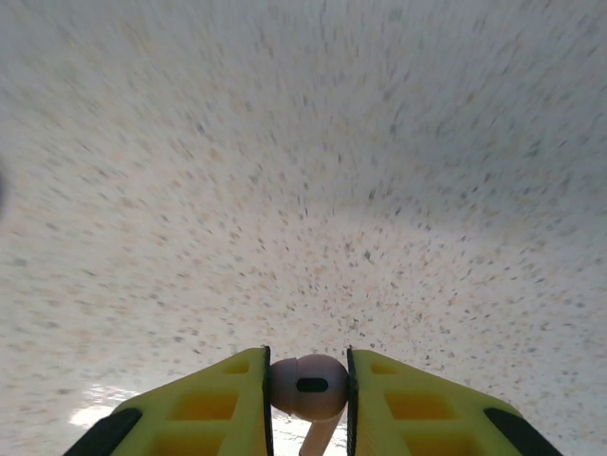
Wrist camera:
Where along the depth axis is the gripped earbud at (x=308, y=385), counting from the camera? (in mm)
84mm
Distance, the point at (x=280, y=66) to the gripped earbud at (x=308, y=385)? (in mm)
168mm
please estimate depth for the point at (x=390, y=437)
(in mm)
55mm
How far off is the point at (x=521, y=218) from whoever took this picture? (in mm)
192mm
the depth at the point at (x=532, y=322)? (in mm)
192mm
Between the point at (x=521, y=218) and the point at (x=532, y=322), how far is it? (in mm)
54mm
